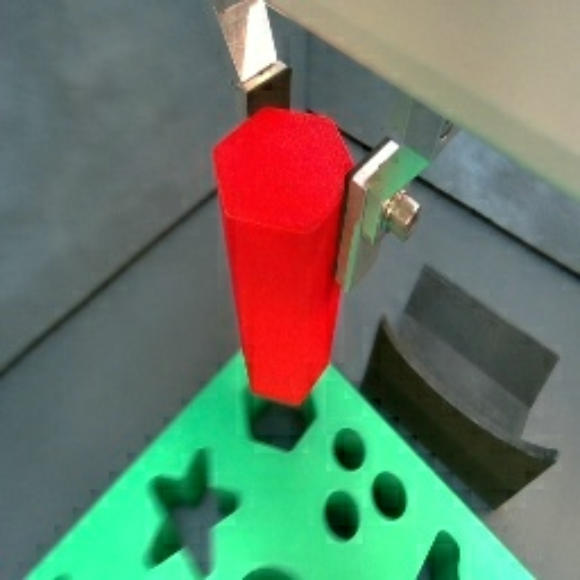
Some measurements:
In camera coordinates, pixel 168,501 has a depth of 242 mm.
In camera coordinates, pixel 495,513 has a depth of 256 mm.
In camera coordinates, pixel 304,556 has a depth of 199 mm.
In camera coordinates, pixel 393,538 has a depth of 204 mm.
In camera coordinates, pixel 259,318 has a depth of 136 mm.
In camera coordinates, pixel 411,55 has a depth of 70 mm.
